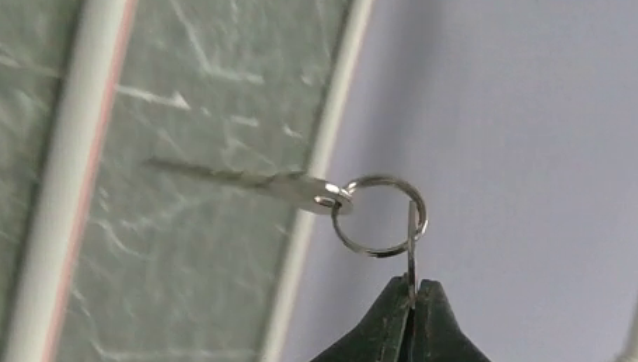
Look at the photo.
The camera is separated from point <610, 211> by 63.5 cm.
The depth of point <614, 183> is 63.4 cm.
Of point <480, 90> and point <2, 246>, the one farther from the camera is point <480, 90>.
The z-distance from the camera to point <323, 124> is 73.0 cm.
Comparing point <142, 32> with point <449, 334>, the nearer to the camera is point <449, 334>.
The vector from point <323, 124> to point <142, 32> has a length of 32.2 cm.
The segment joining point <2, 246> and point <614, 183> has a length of 56.6 cm.
